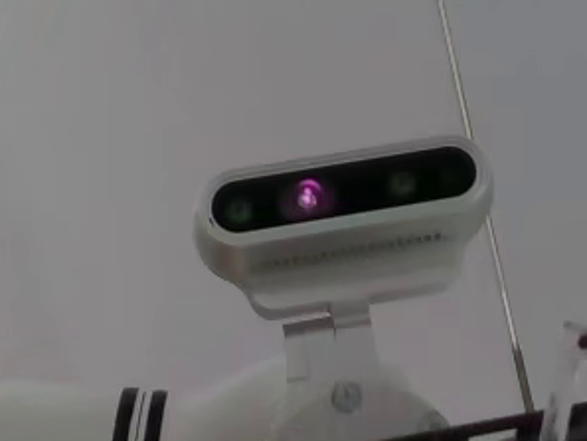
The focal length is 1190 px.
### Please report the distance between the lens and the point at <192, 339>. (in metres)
0.802 metres

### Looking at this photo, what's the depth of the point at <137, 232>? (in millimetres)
799 millimetres

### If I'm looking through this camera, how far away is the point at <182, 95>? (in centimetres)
77.9 centimetres

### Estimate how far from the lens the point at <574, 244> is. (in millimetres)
758 millimetres

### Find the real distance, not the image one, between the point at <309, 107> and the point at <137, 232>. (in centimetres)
14.2 centimetres

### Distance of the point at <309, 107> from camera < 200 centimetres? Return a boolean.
true

